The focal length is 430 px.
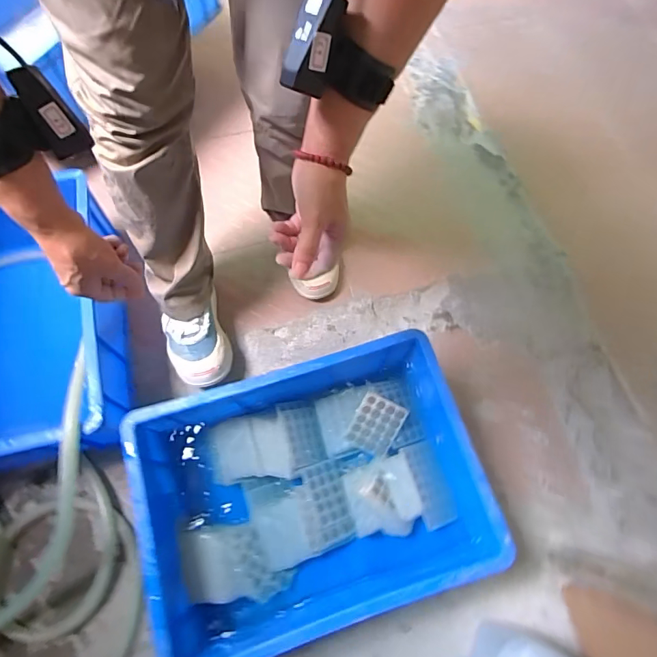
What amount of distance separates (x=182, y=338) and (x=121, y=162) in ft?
1.00

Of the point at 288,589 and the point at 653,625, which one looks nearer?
the point at 653,625

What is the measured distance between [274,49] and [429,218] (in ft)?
1.95

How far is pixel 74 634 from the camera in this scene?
0.66 meters

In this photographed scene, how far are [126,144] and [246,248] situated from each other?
0.40 meters

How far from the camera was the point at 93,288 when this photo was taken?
449mm

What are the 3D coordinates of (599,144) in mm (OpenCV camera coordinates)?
(814, -554, 1279)

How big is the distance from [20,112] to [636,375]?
3.642 feet

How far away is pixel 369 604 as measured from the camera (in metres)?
0.55

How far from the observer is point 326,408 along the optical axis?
747 millimetres

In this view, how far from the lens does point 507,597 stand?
0.76 meters

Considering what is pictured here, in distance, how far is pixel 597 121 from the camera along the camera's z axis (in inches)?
51.23

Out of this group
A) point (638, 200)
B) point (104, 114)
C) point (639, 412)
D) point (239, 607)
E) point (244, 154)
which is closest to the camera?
point (104, 114)

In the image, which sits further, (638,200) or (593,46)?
(593,46)

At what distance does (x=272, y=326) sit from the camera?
2.816 feet

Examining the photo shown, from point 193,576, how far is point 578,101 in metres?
1.61

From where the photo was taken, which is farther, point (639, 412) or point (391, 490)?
point (639, 412)

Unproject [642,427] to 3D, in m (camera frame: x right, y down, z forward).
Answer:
(0.598, 0.189, 0.809)

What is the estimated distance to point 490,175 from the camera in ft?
3.31

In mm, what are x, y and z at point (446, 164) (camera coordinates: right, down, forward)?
(286, -397, 1027)

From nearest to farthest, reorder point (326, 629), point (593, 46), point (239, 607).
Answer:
point (326, 629)
point (239, 607)
point (593, 46)

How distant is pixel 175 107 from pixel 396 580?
27.91 inches

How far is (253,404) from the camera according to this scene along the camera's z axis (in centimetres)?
72.7
